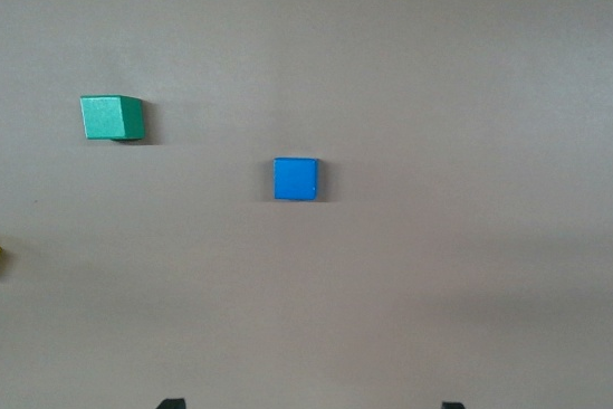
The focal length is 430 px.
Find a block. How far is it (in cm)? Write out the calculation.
Pixel: (112, 115)
Edge pixels: (112, 95), (112, 139)
Apparent size = 139 − 95 = 44 px
Real size ≈ 5.0 cm
Depth = focal length × real size ÷ apparent size = 430 × 5.0 ÷ 44 = 48.9 cm
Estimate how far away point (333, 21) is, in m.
0.522
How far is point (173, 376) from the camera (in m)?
0.647
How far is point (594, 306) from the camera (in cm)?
60.7
